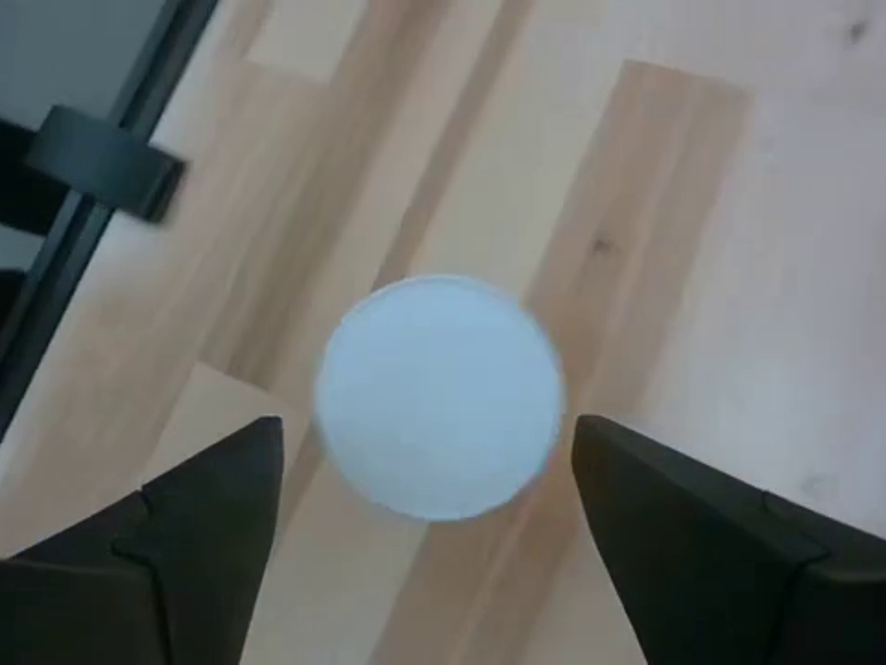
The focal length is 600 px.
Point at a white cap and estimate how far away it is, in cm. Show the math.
Pixel: (440, 396)
Edges: (327, 341), (548, 452)
Apparent span = sqrt((548 - 327)**2 + (452 - 341)**2) = 247 px
Actual span ~ 4.7 cm
Distance from the camera = focal length * actual span / apparent span = 600 * 4.7 / 247 = 11.4 cm
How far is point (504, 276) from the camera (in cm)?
18.1
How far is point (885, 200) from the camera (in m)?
0.161
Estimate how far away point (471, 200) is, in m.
0.187
